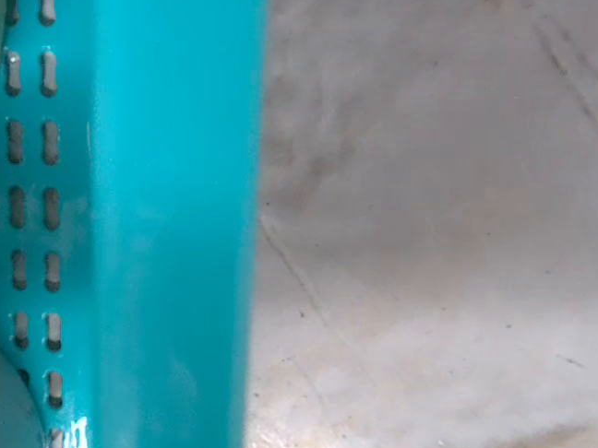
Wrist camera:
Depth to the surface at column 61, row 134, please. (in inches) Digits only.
5.7
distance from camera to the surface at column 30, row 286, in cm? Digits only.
14.8
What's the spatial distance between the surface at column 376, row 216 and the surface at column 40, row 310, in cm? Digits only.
8.7
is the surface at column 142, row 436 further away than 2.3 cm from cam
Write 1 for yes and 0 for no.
1
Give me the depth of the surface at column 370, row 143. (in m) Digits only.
0.155
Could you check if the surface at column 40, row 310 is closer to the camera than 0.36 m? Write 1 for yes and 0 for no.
1
